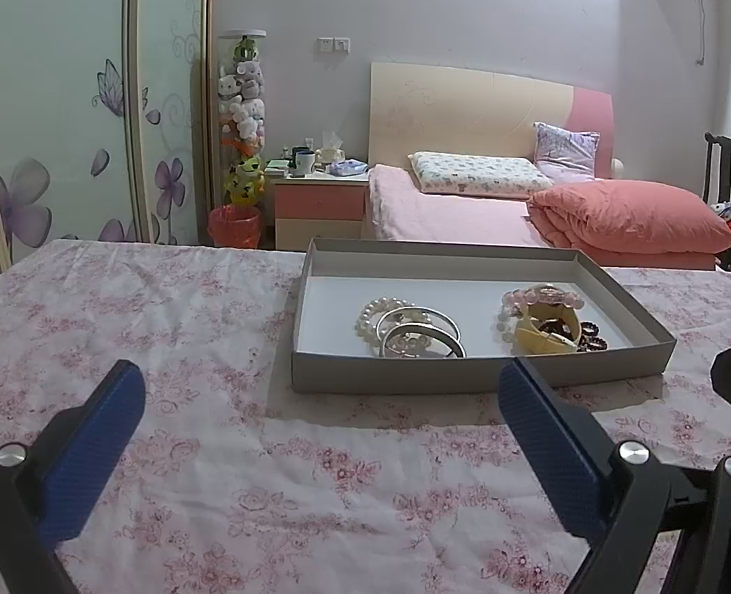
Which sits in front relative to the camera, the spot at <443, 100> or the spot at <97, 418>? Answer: the spot at <97, 418>
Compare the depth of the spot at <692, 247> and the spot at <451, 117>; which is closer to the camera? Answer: the spot at <692, 247>
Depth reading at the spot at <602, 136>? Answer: roughly 2.1m
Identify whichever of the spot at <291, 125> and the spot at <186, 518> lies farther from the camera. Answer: the spot at <291, 125>
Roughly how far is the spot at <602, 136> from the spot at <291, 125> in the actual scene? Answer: roughly 1.8m
